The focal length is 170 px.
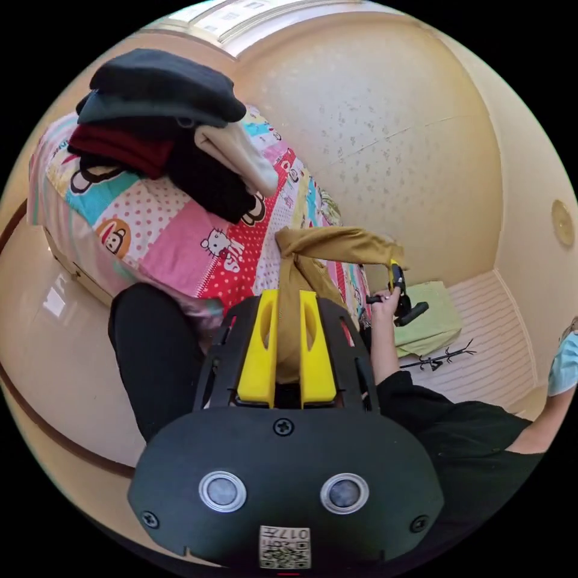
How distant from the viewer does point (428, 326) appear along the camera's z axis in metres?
1.95

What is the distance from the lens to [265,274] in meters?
0.44

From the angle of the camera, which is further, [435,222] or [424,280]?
[424,280]

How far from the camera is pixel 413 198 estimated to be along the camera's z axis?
143.1 cm

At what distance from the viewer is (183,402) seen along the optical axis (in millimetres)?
195

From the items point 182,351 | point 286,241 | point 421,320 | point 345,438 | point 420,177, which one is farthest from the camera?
point 421,320

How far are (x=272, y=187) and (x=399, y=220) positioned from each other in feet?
6.41

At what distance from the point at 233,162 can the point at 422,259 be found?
2.67 metres

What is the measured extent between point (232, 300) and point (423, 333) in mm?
2617

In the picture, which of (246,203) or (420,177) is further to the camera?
(420,177)

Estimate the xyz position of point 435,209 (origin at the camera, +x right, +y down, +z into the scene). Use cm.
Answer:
(170.7, -100.5, 144.1)

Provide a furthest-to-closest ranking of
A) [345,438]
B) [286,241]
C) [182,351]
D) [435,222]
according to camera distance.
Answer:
[435,222]
[286,241]
[182,351]
[345,438]

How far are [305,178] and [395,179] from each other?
3.218 feet

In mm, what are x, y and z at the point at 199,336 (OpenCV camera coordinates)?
(-231, 104, 382)

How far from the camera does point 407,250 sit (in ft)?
6.44

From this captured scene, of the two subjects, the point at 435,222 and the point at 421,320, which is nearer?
the point at 435,222

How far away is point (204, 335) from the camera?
1.225 feet

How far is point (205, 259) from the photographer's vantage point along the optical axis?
0.993ft

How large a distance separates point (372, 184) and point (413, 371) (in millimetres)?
2568

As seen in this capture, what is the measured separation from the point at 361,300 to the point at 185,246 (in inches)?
53.33

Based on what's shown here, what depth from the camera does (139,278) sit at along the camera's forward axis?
0.771 ft

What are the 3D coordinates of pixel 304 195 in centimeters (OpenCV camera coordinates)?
(8.2, -65.6, 102.8)

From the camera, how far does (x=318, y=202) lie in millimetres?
1308
